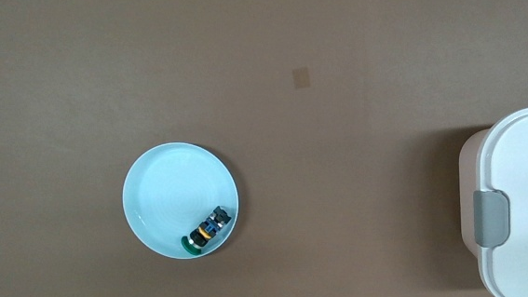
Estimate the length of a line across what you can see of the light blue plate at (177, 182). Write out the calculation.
Actual span ~ 18.3 cm
Edges: (180, 142), (180, 258)
Apparent span = 258 - 142 = 116 px
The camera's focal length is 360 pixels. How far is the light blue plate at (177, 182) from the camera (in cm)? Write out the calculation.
Distance from the camera = focal length * actual span / apparent span = 360 * 18.3 / 116 = 56.8 cm
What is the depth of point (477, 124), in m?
0.536
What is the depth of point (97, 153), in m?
0.575
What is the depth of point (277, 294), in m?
0.593
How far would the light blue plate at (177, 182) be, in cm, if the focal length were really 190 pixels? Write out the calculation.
Distance from the camera = focal length * actual span / apparent span = 190 * 18.3 / 116 = 30.0 cm
